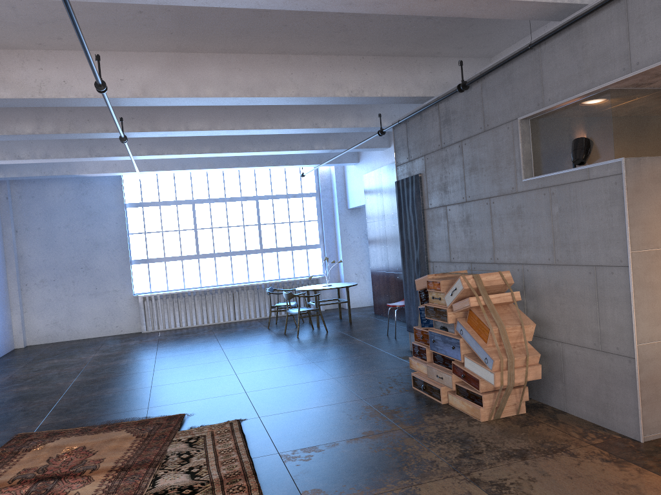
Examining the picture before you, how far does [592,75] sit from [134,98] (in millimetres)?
4669

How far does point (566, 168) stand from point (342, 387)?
3.46 m

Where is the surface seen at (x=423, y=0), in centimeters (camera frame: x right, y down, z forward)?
(52, -197, 433)

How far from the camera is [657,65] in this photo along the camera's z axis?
3.86 m

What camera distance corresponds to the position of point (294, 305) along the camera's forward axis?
12181 mm

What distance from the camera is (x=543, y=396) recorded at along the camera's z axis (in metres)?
5.43

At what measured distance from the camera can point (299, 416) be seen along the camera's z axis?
18.6 ft

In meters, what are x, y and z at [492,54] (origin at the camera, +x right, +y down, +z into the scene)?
(1.79, -2.69, 7.46)

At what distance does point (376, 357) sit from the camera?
8196 mm

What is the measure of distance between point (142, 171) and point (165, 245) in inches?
91.1

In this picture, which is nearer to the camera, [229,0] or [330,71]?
[229,0]

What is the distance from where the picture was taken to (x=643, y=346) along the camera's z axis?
4304 millimetres

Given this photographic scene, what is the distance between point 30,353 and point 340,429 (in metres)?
8.84

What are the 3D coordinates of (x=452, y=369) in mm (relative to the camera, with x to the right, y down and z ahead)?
(951, 1065, 5542)

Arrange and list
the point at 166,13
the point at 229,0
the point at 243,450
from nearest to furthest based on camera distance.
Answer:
the point at 229,0 → the point at 243,450 → the point at 166,13

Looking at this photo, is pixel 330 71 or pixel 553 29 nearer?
pixel 553 29

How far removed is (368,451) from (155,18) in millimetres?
4414

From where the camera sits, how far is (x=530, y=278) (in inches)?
215

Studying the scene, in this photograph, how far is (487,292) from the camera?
5.31 m

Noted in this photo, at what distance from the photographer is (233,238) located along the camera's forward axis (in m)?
14.0

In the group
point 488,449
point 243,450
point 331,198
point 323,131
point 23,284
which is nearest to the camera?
point 488,449

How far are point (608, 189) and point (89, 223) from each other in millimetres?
11626
